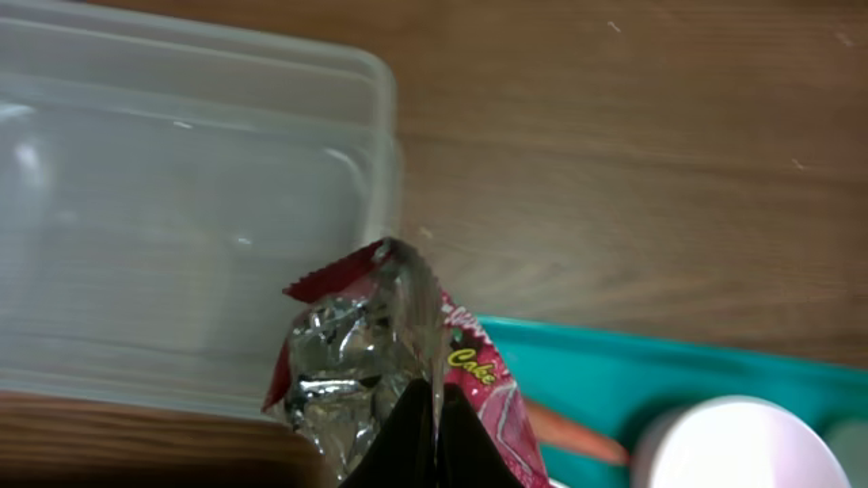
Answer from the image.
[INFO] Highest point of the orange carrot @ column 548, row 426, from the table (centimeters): 2.5
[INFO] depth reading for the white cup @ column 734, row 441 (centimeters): 29.4
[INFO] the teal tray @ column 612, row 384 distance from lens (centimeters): 30.4
